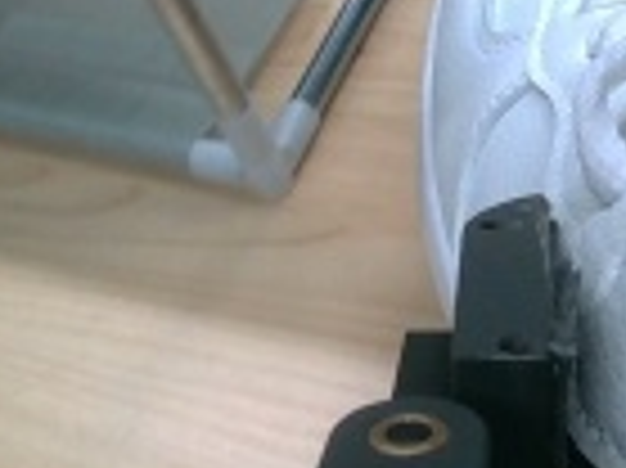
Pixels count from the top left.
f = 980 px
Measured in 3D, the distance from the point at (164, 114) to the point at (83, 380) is 8 cm.
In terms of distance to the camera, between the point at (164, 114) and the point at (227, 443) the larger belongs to the point at (164, 114).
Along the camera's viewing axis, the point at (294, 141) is 28 cm out.
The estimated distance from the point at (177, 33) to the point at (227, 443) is 10 cm.
